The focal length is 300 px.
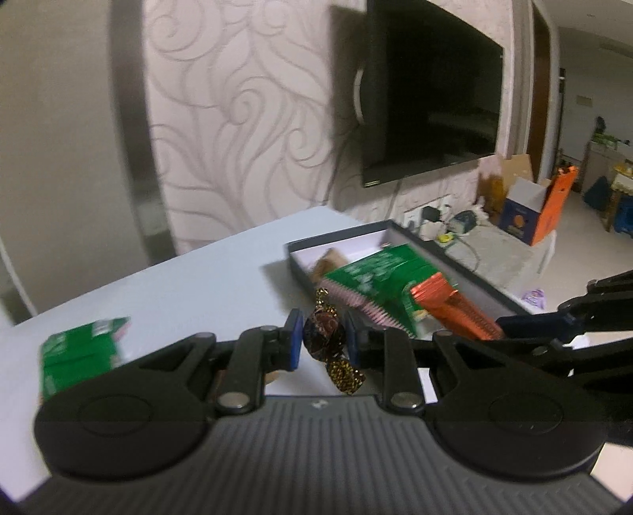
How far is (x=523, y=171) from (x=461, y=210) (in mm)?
481

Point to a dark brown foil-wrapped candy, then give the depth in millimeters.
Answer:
(325, 337), 132 millimeters

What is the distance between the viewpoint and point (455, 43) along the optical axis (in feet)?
2.338

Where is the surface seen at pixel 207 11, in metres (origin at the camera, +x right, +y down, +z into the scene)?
(-0.209, -0.431, 0.384)

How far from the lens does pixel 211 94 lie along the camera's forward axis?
1.550 ft

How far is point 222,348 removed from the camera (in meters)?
0.091

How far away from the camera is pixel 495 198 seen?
140.3 cm

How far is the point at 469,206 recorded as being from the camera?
1339 millimetres

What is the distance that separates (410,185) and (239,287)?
0.767 meters

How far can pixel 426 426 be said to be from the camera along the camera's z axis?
0.050 meters

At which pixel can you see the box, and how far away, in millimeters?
[453,265], 343 millimeters

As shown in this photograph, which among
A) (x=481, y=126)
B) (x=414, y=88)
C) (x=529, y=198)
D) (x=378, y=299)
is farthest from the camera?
(x=529, y=198)

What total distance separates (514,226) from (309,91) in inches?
45.76

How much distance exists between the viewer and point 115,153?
0.365 metres

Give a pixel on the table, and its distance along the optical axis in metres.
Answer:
(198, 285), 0.369 metres

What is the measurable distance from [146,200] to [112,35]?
0.950ft

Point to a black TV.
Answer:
(427,103)

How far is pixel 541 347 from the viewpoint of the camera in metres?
0.095

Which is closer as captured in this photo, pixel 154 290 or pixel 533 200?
pixel 154 290

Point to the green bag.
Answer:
(376, 277)

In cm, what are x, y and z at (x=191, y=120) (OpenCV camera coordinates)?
(-23.9, -22.9, 47.1)

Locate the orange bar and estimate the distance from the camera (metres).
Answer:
(451, 303), 0.150 metres

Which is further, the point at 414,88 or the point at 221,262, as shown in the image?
the point at 414,88
